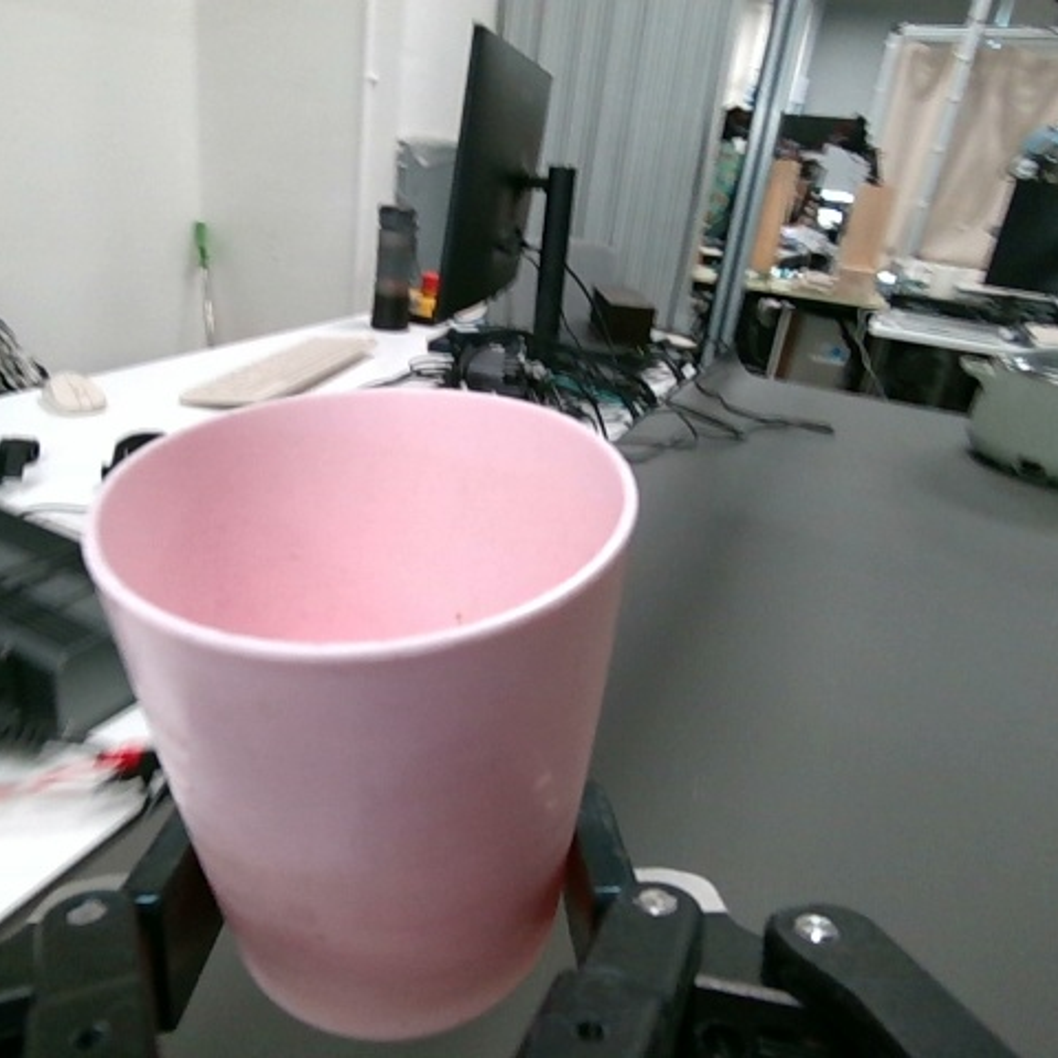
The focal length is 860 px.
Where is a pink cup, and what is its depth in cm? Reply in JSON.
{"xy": [360, 589], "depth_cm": 15.4}
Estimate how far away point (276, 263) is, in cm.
261.8
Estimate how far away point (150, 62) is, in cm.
237.6
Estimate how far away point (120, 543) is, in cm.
10.8
